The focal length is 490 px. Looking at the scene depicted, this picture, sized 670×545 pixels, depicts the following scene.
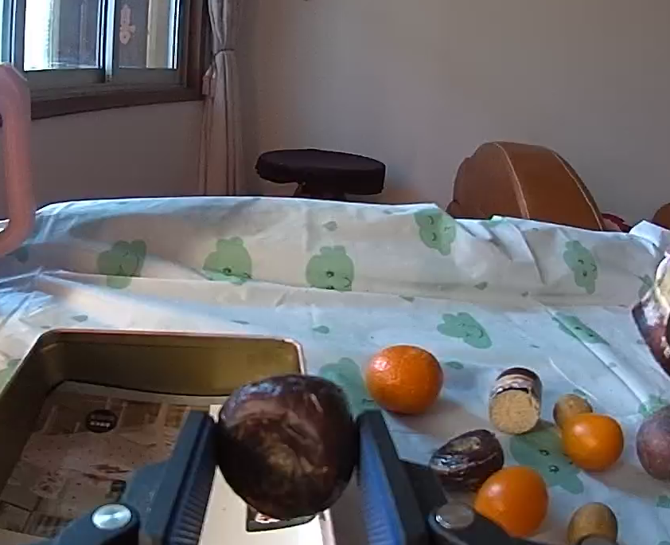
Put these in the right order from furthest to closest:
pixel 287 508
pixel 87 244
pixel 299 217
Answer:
pixel 299 217 → pixel 87 244 → pixel 287 508

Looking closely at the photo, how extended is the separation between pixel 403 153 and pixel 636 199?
138.2 centimetres

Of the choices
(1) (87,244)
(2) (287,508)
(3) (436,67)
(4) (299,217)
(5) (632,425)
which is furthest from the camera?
(3) (436,67)

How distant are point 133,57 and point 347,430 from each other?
2122 millimetres

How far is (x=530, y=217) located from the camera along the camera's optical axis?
51.57 inches

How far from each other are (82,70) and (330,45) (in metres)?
1.365

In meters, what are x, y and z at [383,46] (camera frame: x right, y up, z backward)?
(0.277, 1.182, -2.357)

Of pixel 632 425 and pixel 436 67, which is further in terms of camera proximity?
pixel 436 67

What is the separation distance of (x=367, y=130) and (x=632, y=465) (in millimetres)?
2436

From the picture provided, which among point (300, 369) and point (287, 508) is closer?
point (287, 508)

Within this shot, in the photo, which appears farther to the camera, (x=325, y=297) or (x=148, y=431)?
(x=325, y=297)

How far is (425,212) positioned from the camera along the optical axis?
50.2 cm

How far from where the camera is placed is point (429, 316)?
0.415m

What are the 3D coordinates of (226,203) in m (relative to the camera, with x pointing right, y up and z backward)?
(-0.105, 0.068, -0.464)

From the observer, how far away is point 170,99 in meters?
1.978

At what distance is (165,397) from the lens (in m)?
0.265

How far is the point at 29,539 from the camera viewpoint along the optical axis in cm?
15.5

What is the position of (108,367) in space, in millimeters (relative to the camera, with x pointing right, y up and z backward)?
(-130, -54, -255)

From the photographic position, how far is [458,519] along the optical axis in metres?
0.076

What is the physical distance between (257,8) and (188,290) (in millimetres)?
2469

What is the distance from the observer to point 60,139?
1332mm

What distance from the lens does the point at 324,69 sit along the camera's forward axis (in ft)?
8.012
